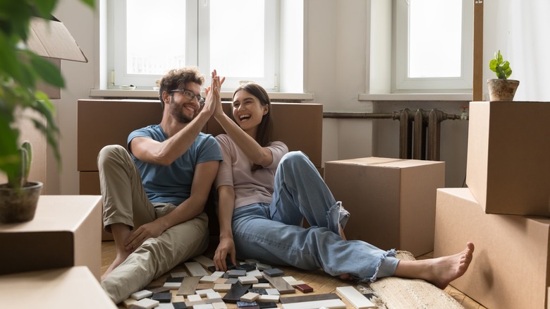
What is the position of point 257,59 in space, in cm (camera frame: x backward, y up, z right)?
(-355, 63, -12)

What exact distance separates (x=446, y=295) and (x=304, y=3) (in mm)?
2121

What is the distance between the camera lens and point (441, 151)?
3.24m

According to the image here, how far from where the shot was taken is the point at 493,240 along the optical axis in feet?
5.50

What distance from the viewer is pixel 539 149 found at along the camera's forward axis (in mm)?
1521

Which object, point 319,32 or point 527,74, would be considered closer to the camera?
point 527,74

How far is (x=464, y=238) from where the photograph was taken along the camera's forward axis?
1847 mm

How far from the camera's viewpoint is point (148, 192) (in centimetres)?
233

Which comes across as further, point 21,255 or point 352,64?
point 352,64

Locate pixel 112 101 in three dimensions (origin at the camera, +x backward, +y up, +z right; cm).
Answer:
(-252, 25, -77)

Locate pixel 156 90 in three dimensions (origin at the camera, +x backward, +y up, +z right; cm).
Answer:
(-315, 38, -70)

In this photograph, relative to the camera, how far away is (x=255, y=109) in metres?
2.42

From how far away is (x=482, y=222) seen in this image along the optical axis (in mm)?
1733

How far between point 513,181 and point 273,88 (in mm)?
2212

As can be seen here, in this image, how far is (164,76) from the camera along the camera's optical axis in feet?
7.76

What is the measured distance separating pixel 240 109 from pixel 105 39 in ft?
4.13

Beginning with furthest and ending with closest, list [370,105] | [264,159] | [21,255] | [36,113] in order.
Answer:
[370,105]
[264,159]
[36,113]
[21,255]

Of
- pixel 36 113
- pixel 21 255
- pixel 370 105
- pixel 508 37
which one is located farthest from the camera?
pixel 370 105

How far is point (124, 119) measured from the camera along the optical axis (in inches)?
99.5

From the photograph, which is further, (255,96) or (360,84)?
(360,84)

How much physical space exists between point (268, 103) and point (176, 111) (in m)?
0.43

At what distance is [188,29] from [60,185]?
48.7 inches

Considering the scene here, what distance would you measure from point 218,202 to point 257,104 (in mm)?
493
